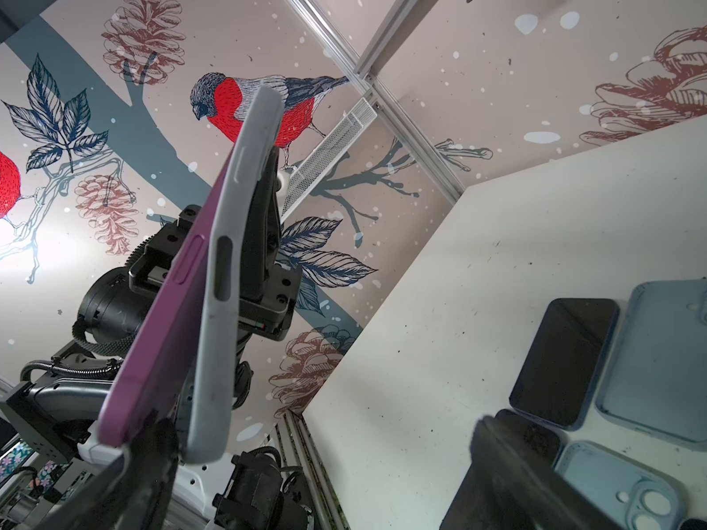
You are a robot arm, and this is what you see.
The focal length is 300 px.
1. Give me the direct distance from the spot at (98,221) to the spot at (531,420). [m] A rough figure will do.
0.82
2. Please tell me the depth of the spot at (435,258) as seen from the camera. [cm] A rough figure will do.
72
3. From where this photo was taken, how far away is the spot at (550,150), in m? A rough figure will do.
0.64
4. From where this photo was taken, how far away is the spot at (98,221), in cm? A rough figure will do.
59
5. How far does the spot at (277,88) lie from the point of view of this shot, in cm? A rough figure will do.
72
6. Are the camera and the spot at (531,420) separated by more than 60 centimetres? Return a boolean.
false
